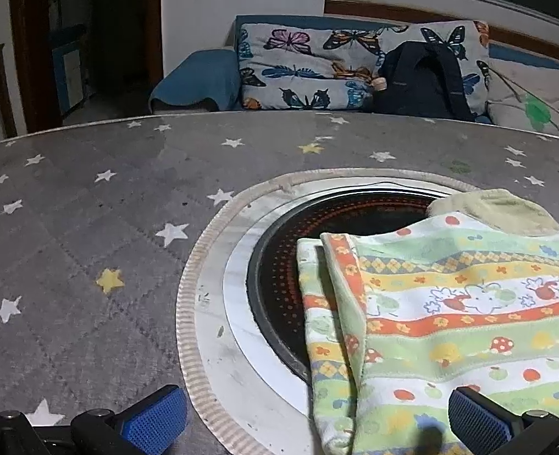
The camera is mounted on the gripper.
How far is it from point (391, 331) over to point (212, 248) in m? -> 0.13
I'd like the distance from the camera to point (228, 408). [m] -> 0.17
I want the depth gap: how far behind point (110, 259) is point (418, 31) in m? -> 1.33
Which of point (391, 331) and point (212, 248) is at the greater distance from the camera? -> point (212, 248)
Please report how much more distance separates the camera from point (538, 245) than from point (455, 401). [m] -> 0.14
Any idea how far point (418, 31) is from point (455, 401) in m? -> 1.83
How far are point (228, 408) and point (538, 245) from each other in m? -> 0.24
